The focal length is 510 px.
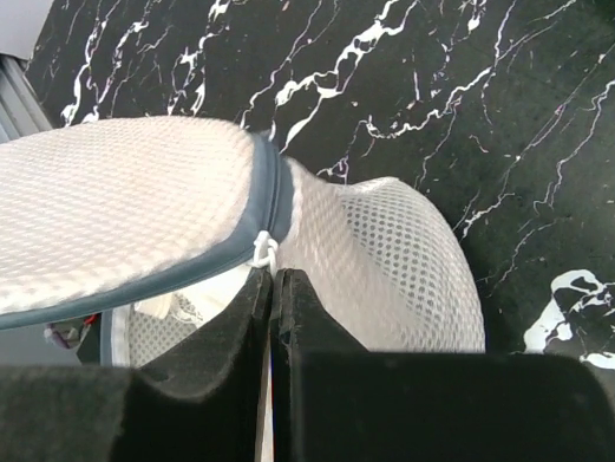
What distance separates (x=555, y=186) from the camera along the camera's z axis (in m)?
0.25

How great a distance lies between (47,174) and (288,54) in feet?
0.69

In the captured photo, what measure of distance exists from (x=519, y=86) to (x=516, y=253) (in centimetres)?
8.6

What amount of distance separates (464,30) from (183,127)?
6.84 inches

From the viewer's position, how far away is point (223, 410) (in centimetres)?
6.2

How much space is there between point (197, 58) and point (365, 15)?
153 mm

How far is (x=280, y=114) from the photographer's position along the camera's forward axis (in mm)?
354

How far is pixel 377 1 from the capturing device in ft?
1.03

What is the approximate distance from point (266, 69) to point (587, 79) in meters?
0.21

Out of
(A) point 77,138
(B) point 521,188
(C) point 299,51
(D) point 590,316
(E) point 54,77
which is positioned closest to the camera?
(A) point 77,138

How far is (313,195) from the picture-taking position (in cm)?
17.5

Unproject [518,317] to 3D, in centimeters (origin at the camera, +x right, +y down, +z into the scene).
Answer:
(10.6, 4.3, 25.8)

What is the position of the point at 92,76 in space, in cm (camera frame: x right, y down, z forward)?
(-21.0, -15.1, 49.3)

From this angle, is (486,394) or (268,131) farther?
(268,131)

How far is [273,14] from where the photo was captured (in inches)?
14.25

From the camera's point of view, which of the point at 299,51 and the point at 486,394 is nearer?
the point at 486,394

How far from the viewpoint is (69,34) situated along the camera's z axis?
524mm

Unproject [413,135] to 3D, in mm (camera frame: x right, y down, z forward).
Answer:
(61, -55, 295)

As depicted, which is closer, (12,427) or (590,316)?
(12,427)

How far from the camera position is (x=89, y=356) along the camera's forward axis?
0.47 meters

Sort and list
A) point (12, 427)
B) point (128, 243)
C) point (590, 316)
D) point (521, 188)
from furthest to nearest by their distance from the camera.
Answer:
point (521, 188) > point (590, 316) > point (128, 243) > point (12, 427)

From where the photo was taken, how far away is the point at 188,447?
51mm

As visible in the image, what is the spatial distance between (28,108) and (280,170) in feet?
1.69
